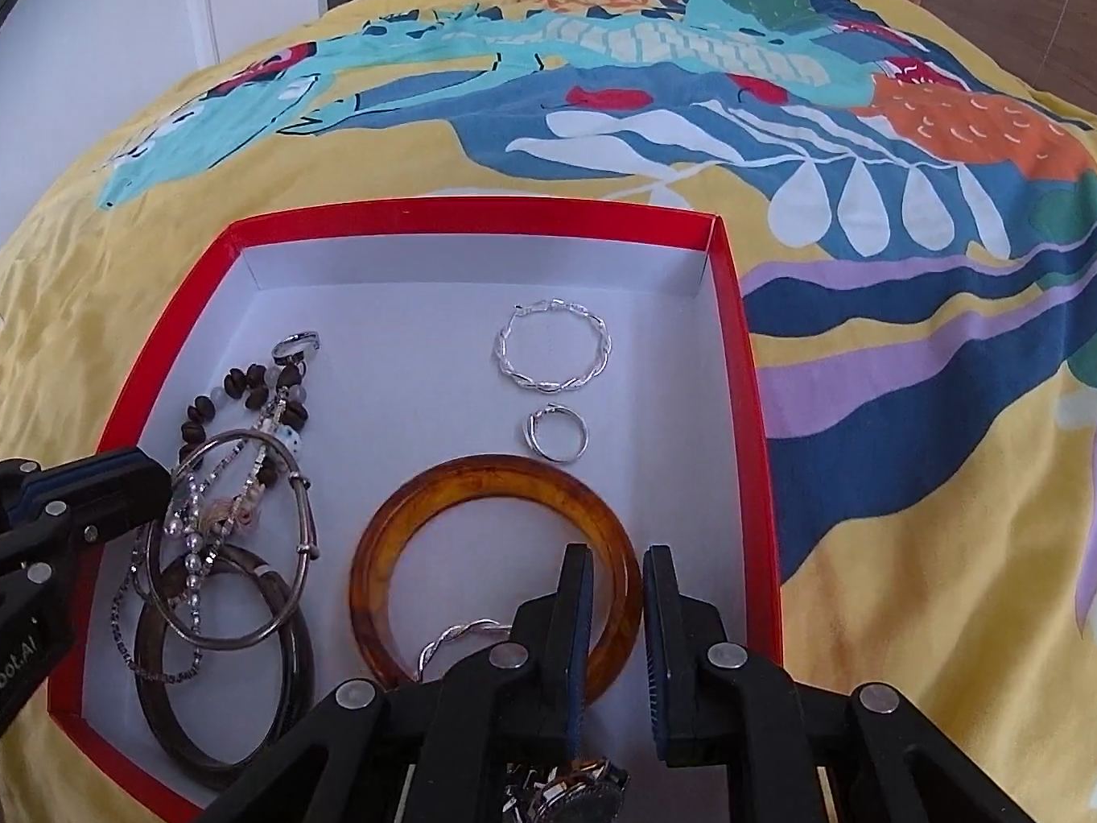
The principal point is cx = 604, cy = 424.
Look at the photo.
Write the position of the watch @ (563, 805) relative to the camera as x, y, z, in mm, using the axes x right, y down, z forward. -> (-12, 83, 88)
I need the 3D location of the jewelry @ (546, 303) in the camera's coordinate frame (x right, y down, z forward). What is it in mm? -> (-26, -48, 179)
